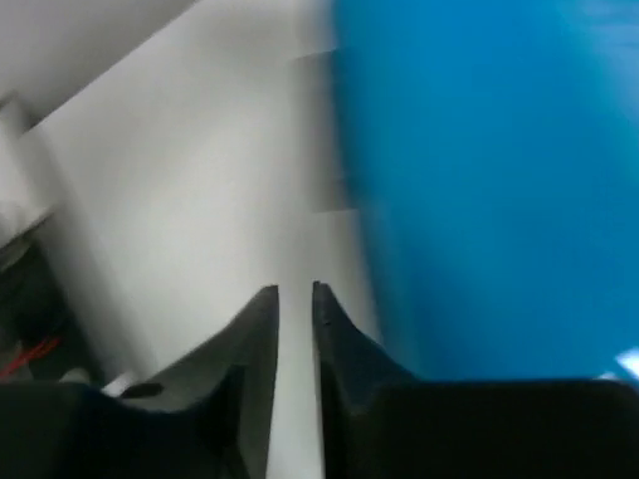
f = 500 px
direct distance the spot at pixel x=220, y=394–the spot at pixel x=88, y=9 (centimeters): 62
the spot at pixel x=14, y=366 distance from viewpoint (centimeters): 42
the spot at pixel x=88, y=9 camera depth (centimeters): 56
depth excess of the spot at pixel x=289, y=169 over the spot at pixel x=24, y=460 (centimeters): 42
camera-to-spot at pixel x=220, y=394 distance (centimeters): 7
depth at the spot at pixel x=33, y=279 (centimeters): 46
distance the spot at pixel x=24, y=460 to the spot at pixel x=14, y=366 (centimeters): 47
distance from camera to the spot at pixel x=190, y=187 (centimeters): 46
